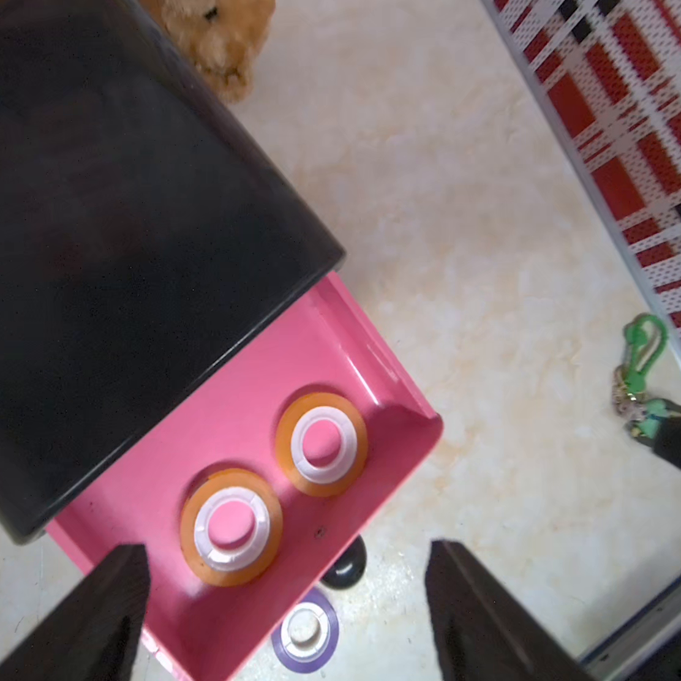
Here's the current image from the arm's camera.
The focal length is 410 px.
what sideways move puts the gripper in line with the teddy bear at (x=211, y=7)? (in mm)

Left by 58 mm

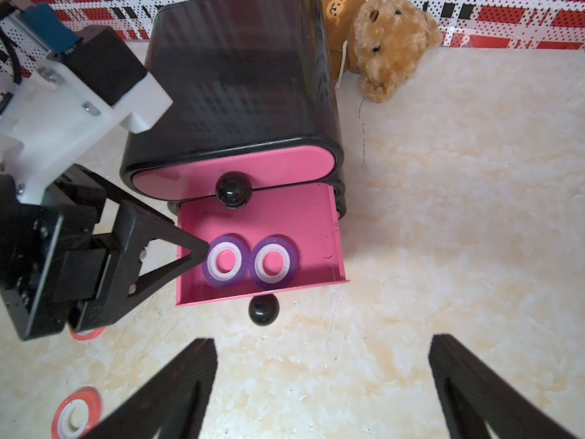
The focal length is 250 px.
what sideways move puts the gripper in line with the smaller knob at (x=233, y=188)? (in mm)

Left by 73 mm

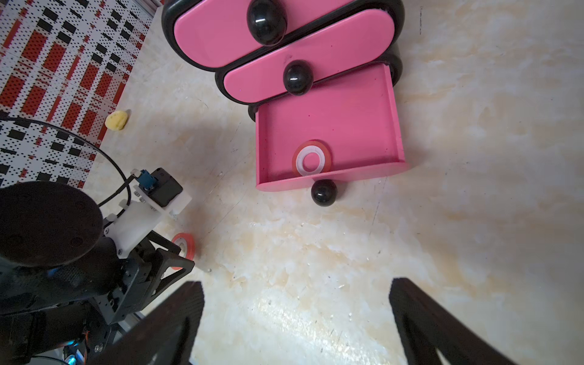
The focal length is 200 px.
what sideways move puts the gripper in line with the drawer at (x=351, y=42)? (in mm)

Right by 51 mm

